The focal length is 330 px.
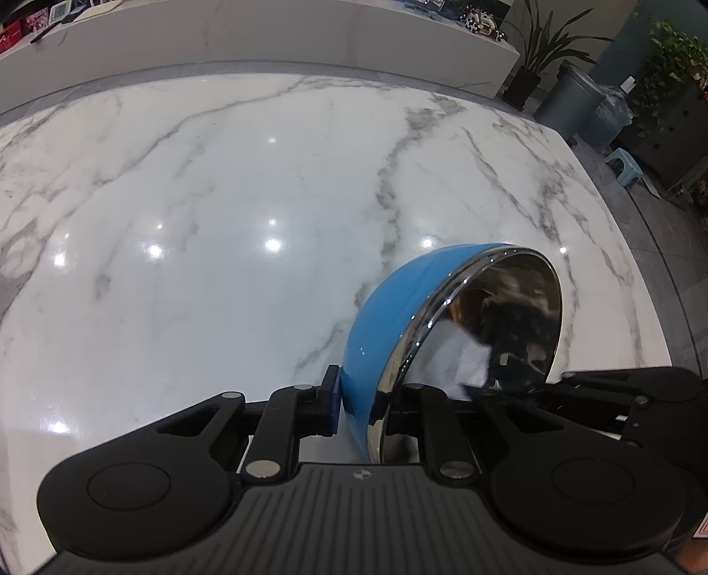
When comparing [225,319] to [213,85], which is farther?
[213,85]

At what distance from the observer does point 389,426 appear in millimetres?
98

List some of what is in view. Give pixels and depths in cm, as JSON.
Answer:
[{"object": "bowl", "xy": [381, 319], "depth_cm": 11.3}, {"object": "marble table", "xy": [221, 199], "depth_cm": 23.5}]

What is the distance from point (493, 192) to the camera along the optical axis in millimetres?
328

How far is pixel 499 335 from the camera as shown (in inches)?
6.34

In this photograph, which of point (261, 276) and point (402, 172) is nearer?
point (261, 276)

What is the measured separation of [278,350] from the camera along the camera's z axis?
0.200 metres

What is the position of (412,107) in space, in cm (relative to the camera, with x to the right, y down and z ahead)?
(6.4, -23.4, 36.2)

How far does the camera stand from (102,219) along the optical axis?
0.656ft

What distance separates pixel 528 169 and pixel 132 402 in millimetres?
484

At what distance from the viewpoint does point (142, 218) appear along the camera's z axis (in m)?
0.210

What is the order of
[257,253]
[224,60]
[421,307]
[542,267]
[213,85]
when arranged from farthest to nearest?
[224,60]
[213,85]
[257,253]
[542,267]
[421,307]

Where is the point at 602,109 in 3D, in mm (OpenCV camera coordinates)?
(1472, -1136, 1365)

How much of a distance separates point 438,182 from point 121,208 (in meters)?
0.289

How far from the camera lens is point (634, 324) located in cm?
31.7

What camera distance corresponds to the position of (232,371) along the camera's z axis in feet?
0.611

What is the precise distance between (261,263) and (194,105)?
21.5 cm

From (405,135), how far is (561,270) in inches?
8.82
